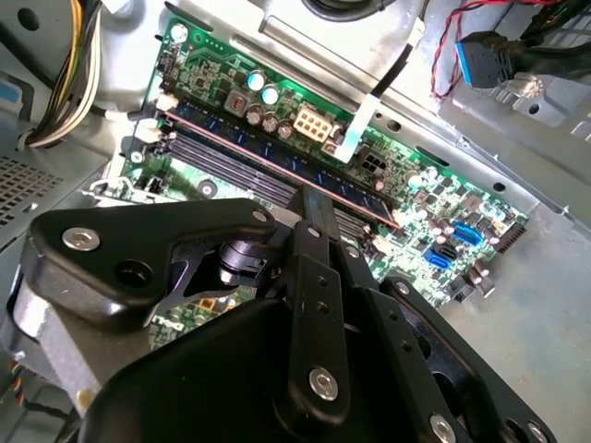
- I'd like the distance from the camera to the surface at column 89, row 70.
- 0.190m
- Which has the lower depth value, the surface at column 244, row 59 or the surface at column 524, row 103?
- The surface at column 524, row 103
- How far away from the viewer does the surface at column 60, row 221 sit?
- 0.071m
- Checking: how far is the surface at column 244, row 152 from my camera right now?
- 0.181m
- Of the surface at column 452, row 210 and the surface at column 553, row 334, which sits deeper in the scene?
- The surface at column 452, row 210
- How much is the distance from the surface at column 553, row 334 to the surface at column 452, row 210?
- 0.088m
